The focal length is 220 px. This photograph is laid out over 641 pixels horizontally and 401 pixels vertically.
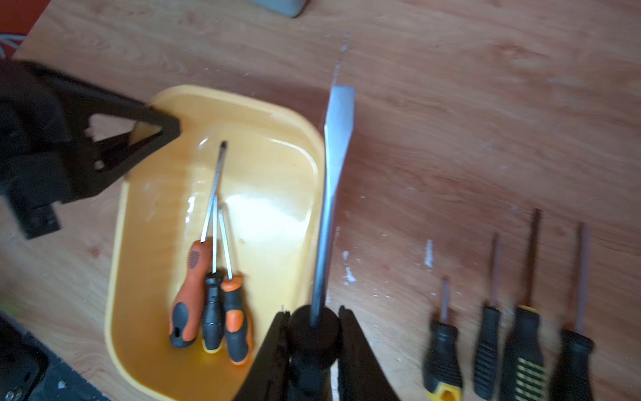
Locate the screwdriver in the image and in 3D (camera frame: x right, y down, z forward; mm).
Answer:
[326,208], at (4, 4, 76)

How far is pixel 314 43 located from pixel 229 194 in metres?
0.24

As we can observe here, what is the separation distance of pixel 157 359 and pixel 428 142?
1.174ft

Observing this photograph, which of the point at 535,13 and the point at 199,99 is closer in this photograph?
the point at 199,99

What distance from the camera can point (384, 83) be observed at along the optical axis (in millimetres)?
296

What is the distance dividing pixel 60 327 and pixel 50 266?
0.08m

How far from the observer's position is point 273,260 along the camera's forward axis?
0.23 metres

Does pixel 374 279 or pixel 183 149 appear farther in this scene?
pixel 374 279

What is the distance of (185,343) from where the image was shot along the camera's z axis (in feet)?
0.73

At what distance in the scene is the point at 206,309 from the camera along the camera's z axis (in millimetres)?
226

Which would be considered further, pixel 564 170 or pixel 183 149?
pixel 564 170

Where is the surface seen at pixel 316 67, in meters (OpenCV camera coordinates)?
(0.003, -0.168, 0.313)

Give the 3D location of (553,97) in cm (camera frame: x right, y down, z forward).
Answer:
(28.4, -11.0, 26.6)

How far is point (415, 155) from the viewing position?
0.892 feet

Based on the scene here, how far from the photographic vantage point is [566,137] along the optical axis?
0.837 ft

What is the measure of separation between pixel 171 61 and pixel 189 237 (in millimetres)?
273

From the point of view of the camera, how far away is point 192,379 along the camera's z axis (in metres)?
0.21

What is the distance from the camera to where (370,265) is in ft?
0.83
